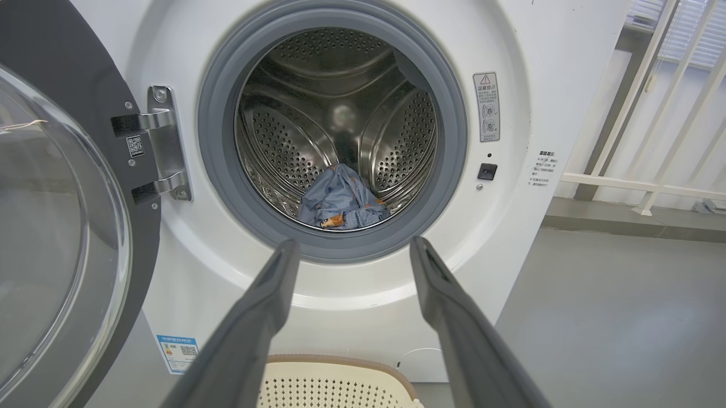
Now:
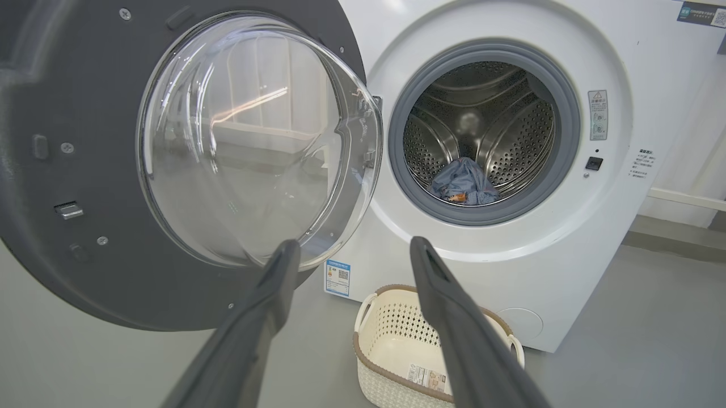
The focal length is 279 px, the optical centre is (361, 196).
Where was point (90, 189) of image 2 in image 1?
out of view
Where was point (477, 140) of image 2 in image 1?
[357, 138]
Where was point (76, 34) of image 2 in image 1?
out of view
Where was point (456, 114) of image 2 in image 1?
[327, 107]
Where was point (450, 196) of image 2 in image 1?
[324, 220]
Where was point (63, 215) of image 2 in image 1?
out of view
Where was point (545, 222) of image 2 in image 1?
[437, 247]
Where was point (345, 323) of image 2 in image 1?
out of view
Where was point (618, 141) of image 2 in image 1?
[514, 142]
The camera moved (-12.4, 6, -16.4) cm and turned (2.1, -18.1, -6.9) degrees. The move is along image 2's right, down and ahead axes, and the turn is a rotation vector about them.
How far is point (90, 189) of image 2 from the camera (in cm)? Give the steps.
In image 1: out of view, so can't triangulate
Depth: about 19.3 cm
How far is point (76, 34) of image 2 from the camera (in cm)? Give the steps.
In image 1: out of view, so can't triangulate
Depth: about 16.6 cm
